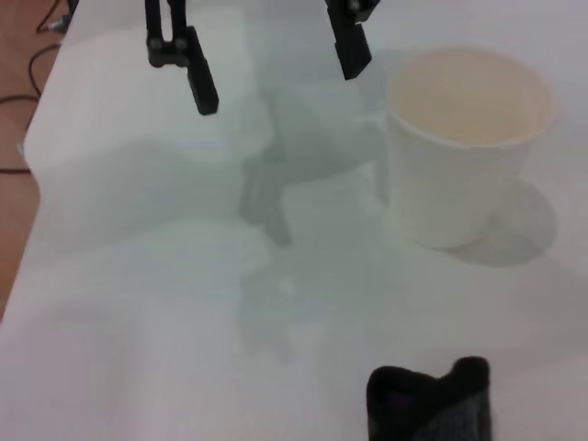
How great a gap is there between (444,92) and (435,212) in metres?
0.062

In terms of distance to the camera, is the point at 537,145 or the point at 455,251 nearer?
the point at 455,251

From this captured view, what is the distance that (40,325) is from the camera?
0.290m

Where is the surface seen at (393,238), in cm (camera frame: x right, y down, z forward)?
(5.4, 0.9, 31.9)

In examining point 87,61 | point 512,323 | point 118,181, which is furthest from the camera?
point 87,61

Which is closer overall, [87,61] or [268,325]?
[268,325]

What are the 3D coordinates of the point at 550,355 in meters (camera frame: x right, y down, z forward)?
(0.121, 0.065, 0.272)

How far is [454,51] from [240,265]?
15.8cm

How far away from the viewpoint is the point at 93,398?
264 millimetres

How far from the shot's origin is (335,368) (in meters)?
0.270

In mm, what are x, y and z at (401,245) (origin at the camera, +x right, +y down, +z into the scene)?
(58, 14, 316)

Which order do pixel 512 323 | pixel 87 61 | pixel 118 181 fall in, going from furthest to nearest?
pixel 87 61, pixel 118 181, pixel 512 323

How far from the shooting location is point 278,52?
439mm

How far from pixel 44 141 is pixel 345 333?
0.245 m

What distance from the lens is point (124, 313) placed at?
0.960ft

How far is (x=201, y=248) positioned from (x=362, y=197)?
0.102 meters

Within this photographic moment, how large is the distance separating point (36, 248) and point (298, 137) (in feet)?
0.575

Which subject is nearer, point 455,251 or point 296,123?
point 455,251

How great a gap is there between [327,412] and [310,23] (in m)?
0.326

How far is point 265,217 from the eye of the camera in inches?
13.08

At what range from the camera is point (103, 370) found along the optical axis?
0.273 metres

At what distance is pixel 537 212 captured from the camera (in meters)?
0.329

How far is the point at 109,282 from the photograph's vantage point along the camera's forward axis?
0.306m
